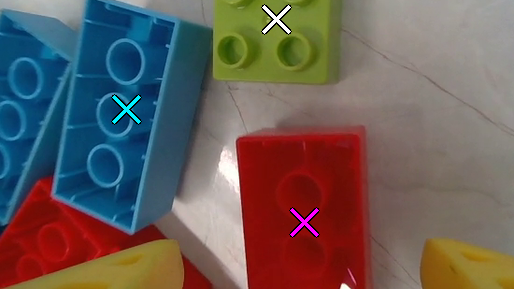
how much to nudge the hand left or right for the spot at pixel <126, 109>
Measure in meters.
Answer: Left: 0.05 m
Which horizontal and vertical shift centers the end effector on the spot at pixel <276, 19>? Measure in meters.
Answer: Left: 0.01 m and up: 0.05 m
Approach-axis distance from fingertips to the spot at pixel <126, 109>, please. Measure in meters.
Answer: Approx. 0.03 m
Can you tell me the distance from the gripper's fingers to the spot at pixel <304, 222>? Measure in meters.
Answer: Approx. 0.01 m
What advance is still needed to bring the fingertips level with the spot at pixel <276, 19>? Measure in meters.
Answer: Approx. 0.03 m
